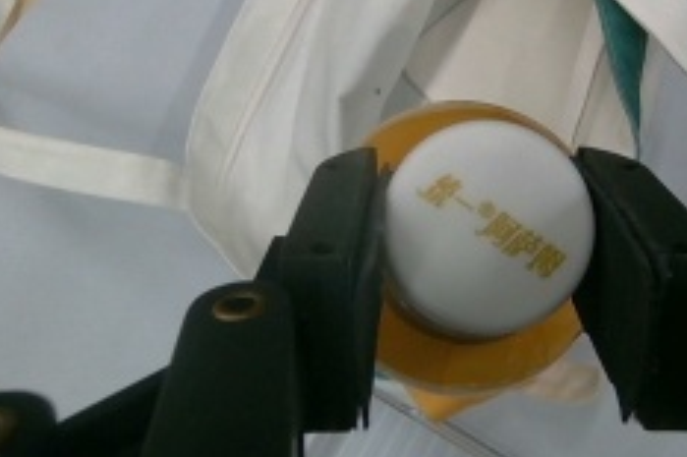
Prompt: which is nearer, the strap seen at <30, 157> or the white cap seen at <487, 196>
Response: white cap

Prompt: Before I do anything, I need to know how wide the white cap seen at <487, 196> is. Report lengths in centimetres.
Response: 2.9

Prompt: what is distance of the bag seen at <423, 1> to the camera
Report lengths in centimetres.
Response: 31.6

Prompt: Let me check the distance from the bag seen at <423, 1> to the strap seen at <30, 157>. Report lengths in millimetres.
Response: 201

